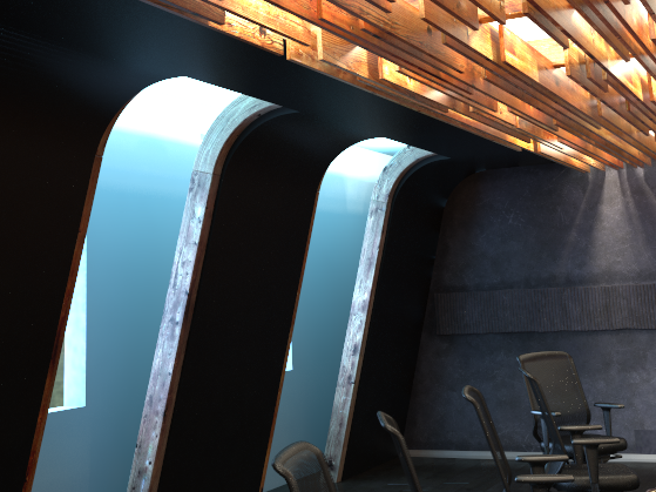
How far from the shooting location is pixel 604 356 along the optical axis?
437 inches

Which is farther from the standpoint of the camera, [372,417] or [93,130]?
[372,417]

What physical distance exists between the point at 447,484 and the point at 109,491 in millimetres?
3450

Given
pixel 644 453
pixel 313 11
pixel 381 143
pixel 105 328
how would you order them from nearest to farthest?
pixel 313 11, pixel 105 328, pixel 644 453, pixel 381 143

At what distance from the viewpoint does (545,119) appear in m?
7.54

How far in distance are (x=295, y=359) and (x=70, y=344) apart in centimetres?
340

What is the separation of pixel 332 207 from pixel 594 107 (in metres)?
4.96

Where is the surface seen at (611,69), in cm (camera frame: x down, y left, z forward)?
(-100, -162, 581)

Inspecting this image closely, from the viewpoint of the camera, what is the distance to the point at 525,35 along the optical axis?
748 centimetres

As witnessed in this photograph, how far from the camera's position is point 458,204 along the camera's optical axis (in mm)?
11790

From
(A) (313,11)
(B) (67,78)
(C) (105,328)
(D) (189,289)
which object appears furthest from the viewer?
(C) (105,328)

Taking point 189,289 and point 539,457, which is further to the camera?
point 189,289

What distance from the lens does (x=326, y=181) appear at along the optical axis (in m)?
11.9

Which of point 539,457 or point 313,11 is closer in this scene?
point 313,11

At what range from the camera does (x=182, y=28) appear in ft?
15.9

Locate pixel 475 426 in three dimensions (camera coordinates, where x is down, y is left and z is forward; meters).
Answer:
(1.91, -1.59, 11.68)

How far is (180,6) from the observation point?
4045mm

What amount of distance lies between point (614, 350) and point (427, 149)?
3200 mm

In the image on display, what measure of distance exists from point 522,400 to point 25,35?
26.0 feet

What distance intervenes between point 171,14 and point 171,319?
10.9ft

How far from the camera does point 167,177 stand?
8975 mm

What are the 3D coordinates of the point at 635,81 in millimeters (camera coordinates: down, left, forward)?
(-1051, -1985, 6584)

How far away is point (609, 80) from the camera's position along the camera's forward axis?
20.0ft
